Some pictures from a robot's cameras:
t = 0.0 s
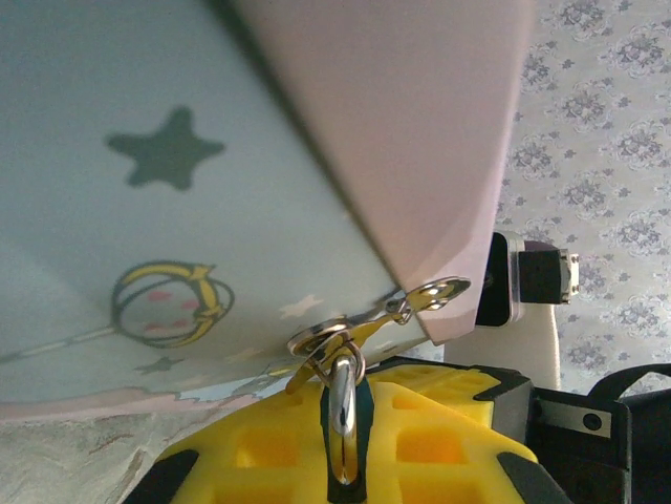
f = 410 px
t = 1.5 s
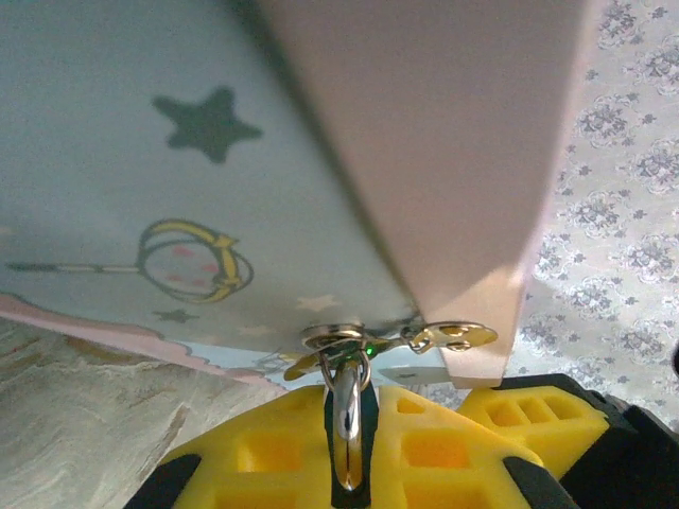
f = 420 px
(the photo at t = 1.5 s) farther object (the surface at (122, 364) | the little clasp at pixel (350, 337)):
the surface at (122, 364)
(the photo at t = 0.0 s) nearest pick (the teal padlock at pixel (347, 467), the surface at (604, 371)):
the teal padlock at pixel (347, 467)
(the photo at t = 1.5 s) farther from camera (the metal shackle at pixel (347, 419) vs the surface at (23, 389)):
the surface at (23, 389)
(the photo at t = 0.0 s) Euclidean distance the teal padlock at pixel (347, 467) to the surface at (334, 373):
0.014m
